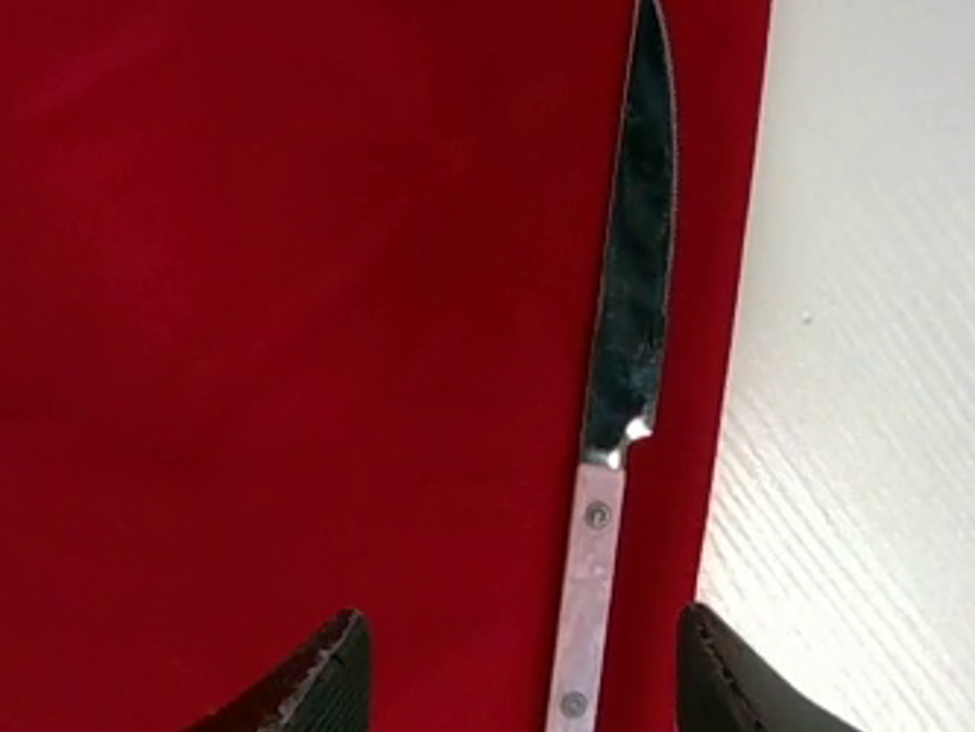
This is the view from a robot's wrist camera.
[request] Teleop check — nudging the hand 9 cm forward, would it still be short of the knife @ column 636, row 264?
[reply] yes
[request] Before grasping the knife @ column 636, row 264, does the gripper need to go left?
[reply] no
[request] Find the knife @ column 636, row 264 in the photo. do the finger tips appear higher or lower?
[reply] lower
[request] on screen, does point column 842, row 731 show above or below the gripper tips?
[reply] below
